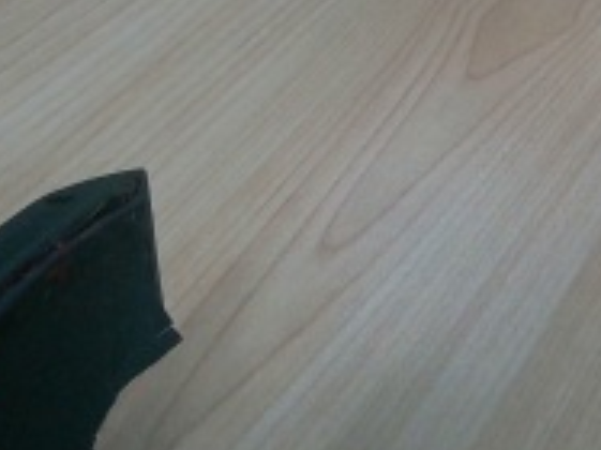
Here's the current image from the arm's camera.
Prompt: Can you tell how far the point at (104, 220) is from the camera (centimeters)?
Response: Approximately 8.3 centimeters.

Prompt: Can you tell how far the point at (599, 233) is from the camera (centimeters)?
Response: Approximately 13.4 centimeters.

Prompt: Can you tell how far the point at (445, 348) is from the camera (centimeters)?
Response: Approximately 12.9 centimeters.

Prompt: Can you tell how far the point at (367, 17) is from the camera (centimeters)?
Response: Approximately 19.2 centimeters.

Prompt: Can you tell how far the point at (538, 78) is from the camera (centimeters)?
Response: Approximately 16.3 centimeters.

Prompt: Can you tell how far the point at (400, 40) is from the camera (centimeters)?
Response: Approximately 18.3 centimeters.

